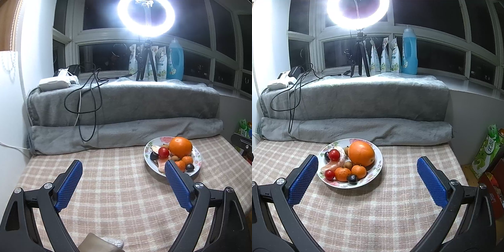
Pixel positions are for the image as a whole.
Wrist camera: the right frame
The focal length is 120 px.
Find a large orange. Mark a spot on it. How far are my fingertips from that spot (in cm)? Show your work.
Where the fingertips would meet: pixel (367, 155), depth ≈ 12.9 cm
Large orange: pixel (361, 153), depth ≈ 28.4 cm
Forward = object depth − fingertip depth = 28.4 − 12.9 = 15.5 cm
Right of the fingertips ≈ -1.3 cm
Down from the fingertips ≈ 4.0 cm
Total distance = √(forward² + right² + down²) = √(15.5² + (-1.3)² + 4.0²) = 16.1 cm
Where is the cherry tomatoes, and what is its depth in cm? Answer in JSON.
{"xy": [334, 155], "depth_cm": 29.2}
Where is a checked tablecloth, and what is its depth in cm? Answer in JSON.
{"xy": [385, 203], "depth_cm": 22.0}
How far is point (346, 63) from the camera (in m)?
1.071
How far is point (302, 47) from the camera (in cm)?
80.3
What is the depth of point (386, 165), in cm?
32.0
